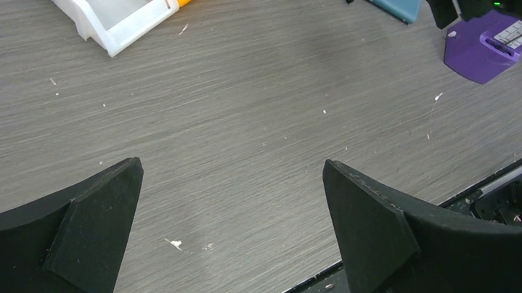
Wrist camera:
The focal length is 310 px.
Operator: How far is the white bin at <123, 6> displaced sideways from the gripper fingers? Reply in plain English.
Robot: Best guess: 15.7 cm to the left.
Operator: The white bin at <123, 6>: how far in front of the fingers, along the direction the hand points? Reply in plain English.
Robot: Estimated 33.1 cm.
